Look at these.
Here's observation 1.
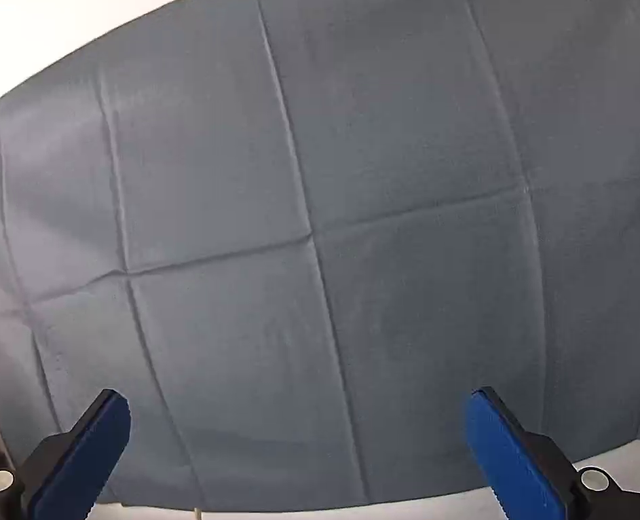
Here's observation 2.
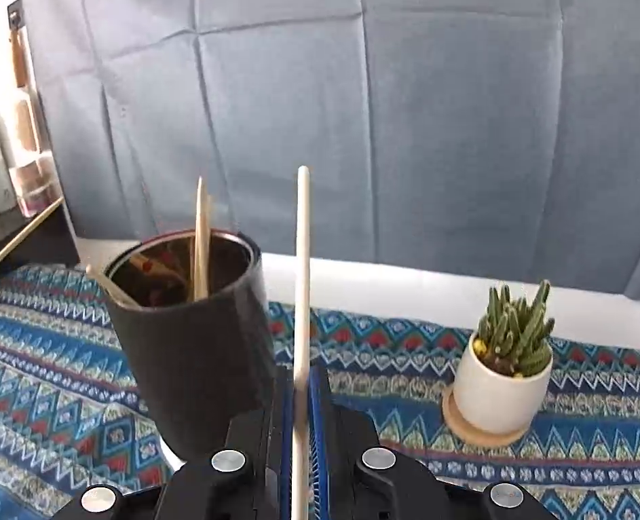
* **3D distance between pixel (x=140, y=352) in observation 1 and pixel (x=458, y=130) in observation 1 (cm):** 41
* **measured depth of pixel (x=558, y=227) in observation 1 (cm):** 36
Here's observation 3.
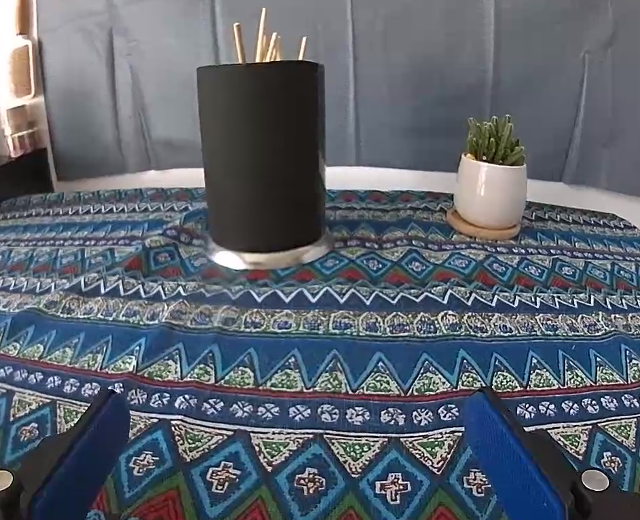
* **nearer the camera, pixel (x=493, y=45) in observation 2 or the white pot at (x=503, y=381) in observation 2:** white pot at (x=503, y=381) in observation 2
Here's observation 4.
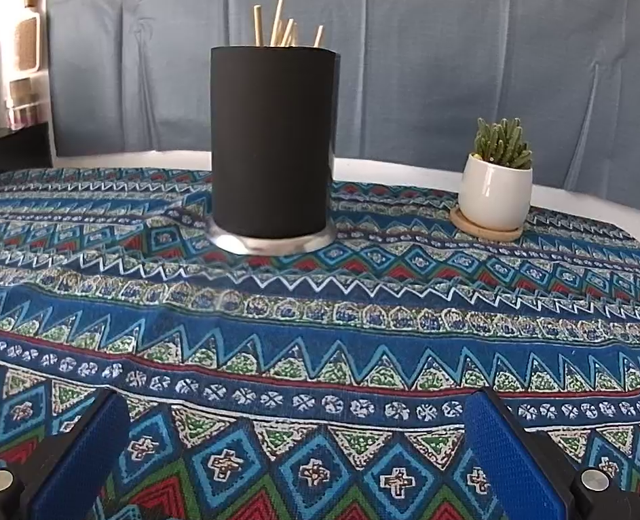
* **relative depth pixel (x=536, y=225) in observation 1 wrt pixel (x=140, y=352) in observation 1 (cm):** -7
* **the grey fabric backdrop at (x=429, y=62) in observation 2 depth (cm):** 39
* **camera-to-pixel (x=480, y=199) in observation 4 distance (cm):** 40
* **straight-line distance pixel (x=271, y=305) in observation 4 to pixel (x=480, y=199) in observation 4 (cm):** 25
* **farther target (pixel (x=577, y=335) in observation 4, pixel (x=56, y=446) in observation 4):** pixel (x=577, y=335) in observation 4
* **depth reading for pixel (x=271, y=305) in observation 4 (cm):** 27
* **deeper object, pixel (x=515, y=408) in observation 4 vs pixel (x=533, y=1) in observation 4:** pixel (x=533, y=1) in observation 4
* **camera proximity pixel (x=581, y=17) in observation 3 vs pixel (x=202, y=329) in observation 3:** pixel (x=202, y=329) in observation 3
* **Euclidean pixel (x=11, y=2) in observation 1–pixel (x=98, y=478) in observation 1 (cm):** 73
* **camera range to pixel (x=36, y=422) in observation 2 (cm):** 32
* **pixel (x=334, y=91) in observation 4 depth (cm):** 31
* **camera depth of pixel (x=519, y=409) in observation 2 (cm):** 28
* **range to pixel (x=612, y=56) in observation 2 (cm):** 31
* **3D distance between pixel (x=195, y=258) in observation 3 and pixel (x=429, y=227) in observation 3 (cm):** 24
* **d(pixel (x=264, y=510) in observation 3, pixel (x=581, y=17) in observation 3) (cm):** 72
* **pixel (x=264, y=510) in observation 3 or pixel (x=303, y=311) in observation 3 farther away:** pixel (x=303, y=311) in observation 3
